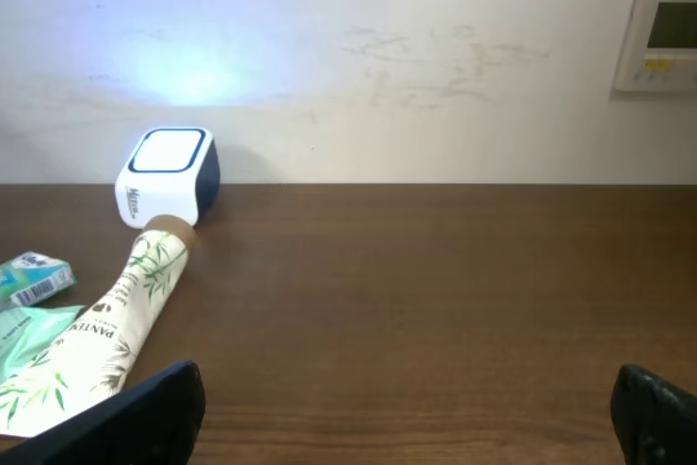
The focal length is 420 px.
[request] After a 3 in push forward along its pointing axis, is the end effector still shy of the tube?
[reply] Yes.
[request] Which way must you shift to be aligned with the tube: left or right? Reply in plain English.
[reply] Going by the photo, left.
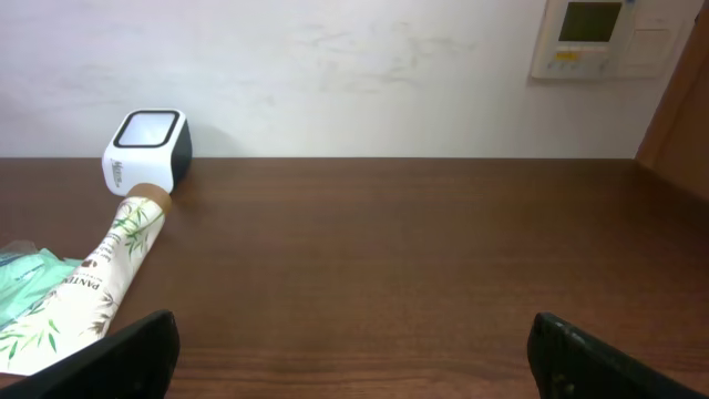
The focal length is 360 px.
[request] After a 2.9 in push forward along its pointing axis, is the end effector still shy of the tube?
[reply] Yes.
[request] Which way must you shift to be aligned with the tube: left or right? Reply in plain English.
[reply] Going by the photo, left.
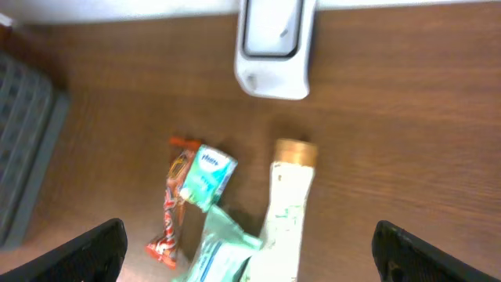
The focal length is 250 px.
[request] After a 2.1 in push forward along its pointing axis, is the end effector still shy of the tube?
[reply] Yes.
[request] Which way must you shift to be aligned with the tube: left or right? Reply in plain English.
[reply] Going by the photo, right.
